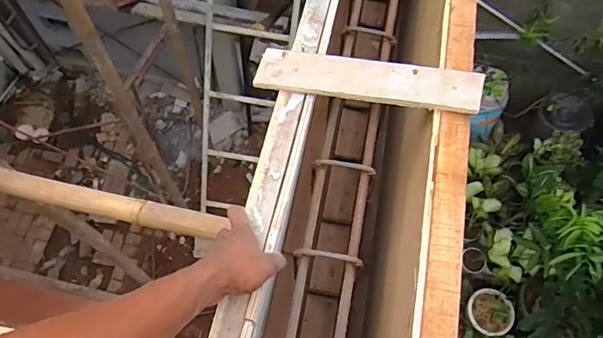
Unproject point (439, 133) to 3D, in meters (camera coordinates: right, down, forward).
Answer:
(0.183, -0.048, 0.619)

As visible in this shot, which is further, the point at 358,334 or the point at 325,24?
the point at 358,334

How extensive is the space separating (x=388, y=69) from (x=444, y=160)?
6.16 inches

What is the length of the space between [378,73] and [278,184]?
0.21m

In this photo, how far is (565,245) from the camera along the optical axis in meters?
1.80

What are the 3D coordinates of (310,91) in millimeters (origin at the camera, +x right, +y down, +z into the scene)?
(13, -112, 668)

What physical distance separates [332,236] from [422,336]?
0.38 m

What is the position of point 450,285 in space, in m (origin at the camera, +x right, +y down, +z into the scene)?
(0.171, 0.133, 0.534)

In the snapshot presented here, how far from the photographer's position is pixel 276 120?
2.182 ft

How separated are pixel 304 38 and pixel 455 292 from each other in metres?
0.43

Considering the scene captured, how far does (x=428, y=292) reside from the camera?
0.53 m

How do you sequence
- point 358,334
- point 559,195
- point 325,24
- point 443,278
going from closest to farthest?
point 443,278
point 325,24
point 358,334
point 559,195

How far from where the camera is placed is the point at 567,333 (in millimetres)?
2303

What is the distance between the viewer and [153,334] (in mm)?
373

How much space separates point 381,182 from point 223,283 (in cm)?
66.3

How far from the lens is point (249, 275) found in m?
0.50

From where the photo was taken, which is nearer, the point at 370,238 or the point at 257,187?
the point at 257,187

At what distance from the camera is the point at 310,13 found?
29.42 inches

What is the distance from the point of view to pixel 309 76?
0.68 meters

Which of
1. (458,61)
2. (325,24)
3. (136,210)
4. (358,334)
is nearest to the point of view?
(458,61)

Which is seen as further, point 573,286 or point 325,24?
point 573,286

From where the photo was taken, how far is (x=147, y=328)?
36.3 cm

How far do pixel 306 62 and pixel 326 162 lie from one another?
15.4cm
